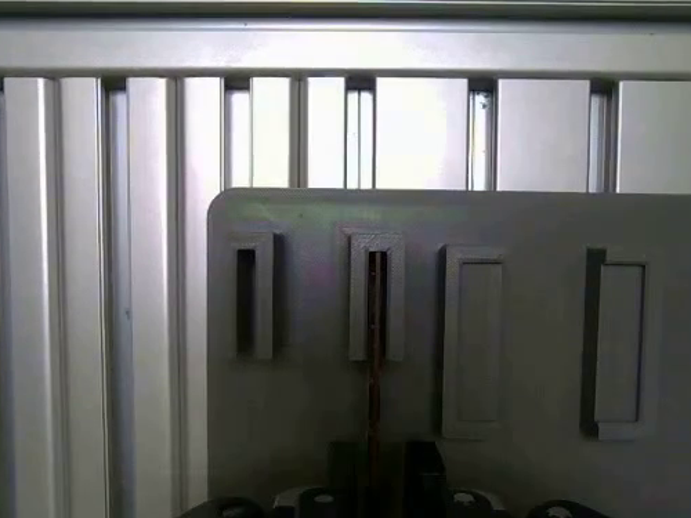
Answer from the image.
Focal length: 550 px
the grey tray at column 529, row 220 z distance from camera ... 17 centimeters
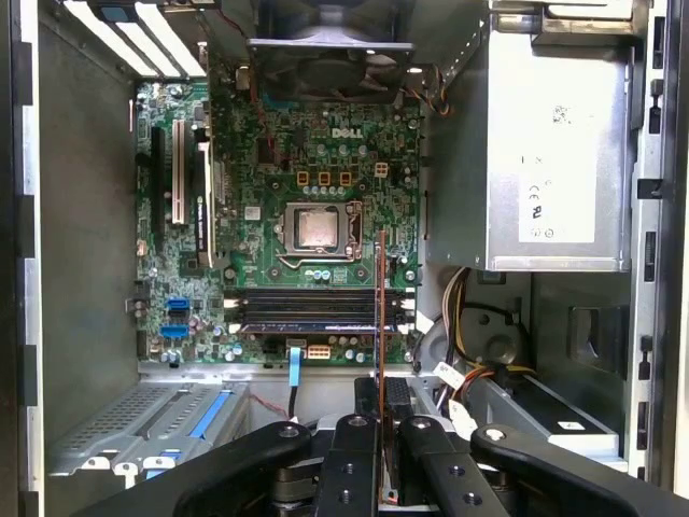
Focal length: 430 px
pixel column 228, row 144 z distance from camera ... 33 centimeters
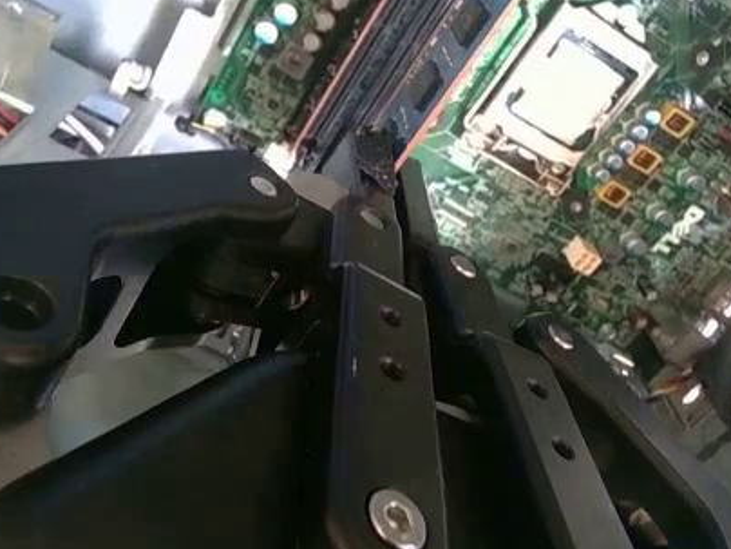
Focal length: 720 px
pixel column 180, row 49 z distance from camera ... 27 centimeters
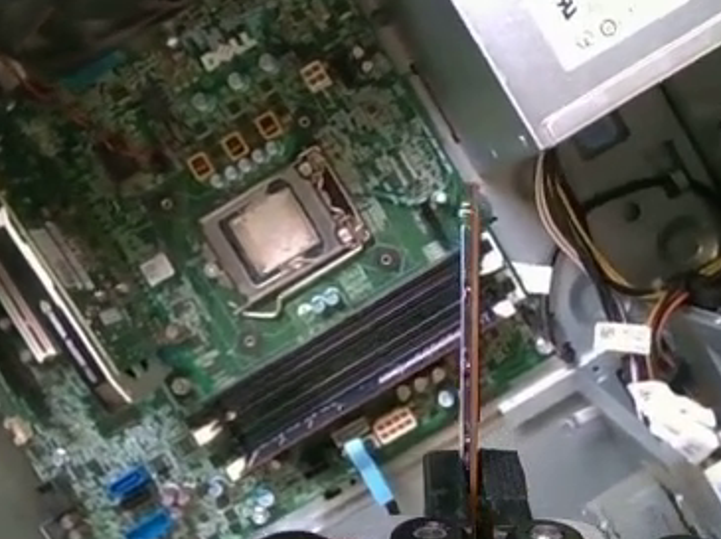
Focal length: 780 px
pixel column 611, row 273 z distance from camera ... 37 centimeters
